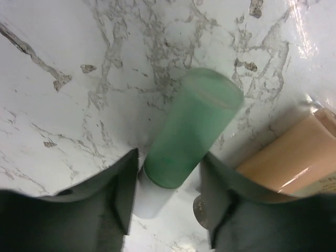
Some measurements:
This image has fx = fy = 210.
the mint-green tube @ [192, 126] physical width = 1.2 inches.
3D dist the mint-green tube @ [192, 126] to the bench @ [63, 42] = 3.3 inches.
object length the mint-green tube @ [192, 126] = 3.0 inches.
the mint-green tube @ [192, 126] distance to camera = 4.2 inches.
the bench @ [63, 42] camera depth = 4.4 inches.
